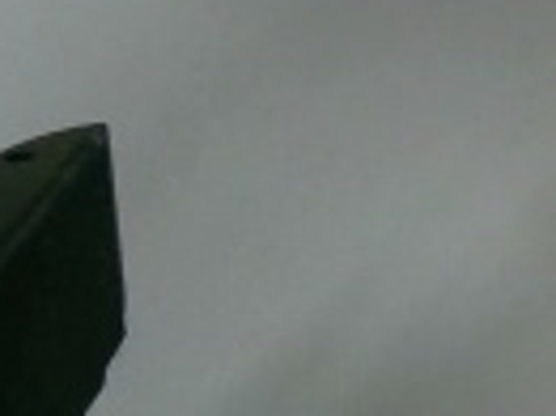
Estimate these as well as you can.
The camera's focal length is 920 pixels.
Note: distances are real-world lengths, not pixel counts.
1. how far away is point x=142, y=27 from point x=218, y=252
2 inches
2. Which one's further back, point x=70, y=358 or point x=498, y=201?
point x=498, y=201
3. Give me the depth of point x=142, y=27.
7 inches
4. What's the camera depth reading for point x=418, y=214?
6 inches
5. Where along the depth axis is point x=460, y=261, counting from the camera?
6 inches
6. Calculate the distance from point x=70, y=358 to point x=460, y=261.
3 inches
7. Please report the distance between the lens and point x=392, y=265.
6 inches
